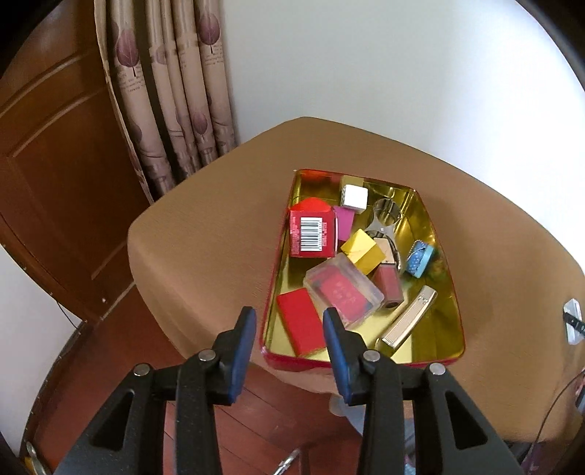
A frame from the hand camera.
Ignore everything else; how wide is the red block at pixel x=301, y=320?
I'd say 32 millimetres.
